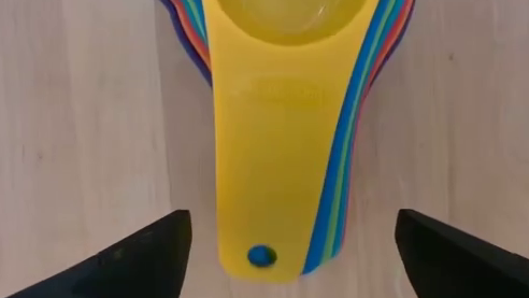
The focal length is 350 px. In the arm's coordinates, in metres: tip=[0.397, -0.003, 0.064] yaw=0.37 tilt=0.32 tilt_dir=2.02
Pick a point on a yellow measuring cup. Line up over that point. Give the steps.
Yellow measuring cup: at (289, 15)
Going straight down, the gripper lands at: (301, 222)
Offset right in the picture ≈ -0.004 m
Offset up in the picture ≈ 0.065 m
Picture right, in the arm's axes = (cos(yaw), sin(yaw)) = (cos(0.37), sin(0.37)) = (0.932, 0.362)
Picture up, in the arm's axes = (-sin(yaw), cos(yaw)) = (-0.362, 0.932)
Move = offset right · picture right + offset up · picture up = -0.004 · (0.932, 0.362) + 0.065 · (-0.362, 0.932) = (-0.027, 0.059) m
New position = tip + move = (0.397, -0.003) + (-0.027, 0.059) = (0.370, 0.056) m
Distance to move = √((-0.027)² + 0.059²) = 0.065 m
Already lined up (within 0.02 m)? 0.065 ≥ 0.02, so no
